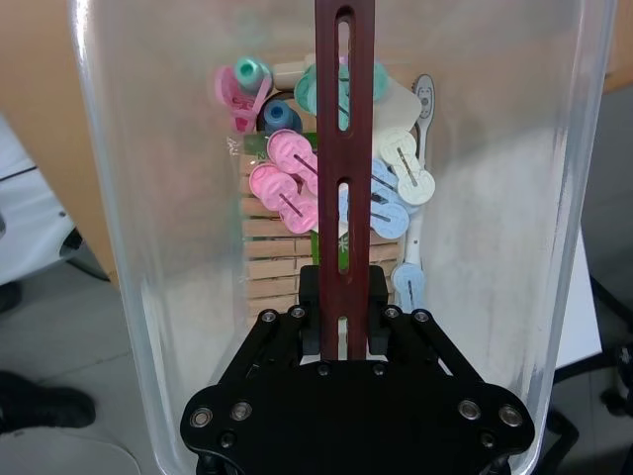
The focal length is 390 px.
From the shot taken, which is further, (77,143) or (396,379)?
(77,143)

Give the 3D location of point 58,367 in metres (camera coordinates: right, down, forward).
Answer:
(-0.711, 0.359, 1.068)

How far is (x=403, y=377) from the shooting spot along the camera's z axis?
0.118 metres

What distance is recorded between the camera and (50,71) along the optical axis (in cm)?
38.2

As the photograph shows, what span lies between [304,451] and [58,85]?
0.438m

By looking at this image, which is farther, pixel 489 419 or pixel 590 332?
pixel 590 332

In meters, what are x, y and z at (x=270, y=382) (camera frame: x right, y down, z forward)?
(-0.013, 0.044, 0.118)

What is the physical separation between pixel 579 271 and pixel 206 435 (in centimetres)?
51.0

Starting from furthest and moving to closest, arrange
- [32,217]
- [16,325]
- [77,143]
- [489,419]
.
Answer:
[16,325]
[32,217]
[77,143]
[489,419]

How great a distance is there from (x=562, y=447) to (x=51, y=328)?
161.9cm

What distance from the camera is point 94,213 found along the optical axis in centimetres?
43.3

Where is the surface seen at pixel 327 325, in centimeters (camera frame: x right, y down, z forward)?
(0.5, 3.5, 15.6)

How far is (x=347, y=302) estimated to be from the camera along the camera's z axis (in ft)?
0.506

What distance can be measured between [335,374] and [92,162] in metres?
0.402

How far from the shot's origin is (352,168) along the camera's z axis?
14.2cm

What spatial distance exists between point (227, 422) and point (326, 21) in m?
0.128

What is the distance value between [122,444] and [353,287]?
1.326m

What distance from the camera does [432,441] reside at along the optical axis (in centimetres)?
9.9

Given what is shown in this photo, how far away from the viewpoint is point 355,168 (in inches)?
5.60

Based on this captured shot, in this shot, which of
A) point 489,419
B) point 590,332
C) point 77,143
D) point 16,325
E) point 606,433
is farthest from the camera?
point 606,433

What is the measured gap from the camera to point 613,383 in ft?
4.171

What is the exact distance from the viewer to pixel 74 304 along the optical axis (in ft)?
3.298

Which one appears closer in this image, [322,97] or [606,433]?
[322,97]
